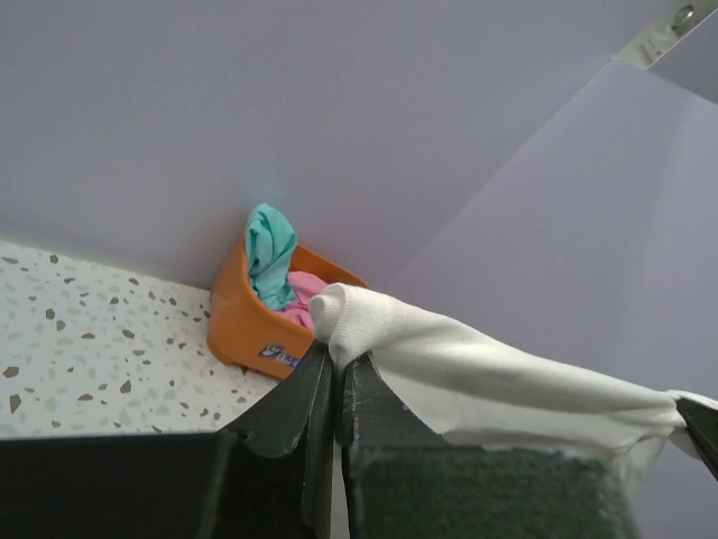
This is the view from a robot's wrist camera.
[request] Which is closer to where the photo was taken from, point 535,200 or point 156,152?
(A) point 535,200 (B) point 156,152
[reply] B
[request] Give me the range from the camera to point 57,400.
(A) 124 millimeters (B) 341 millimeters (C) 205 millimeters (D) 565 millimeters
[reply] D
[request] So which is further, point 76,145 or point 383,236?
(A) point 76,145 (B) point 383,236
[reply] B
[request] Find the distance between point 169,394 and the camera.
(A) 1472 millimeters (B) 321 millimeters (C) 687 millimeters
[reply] C
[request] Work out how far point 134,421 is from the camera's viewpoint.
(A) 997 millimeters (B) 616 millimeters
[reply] B
